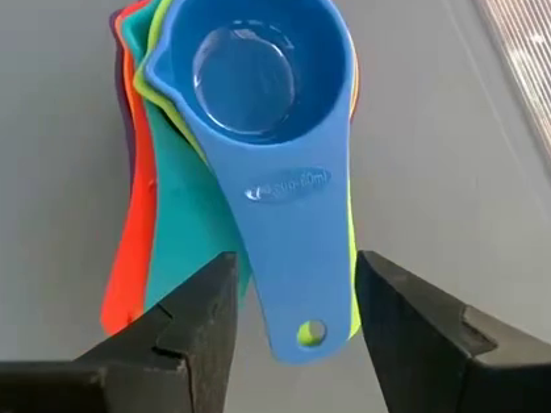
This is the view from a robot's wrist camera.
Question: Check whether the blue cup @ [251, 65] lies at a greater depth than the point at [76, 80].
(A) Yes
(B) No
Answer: (B)

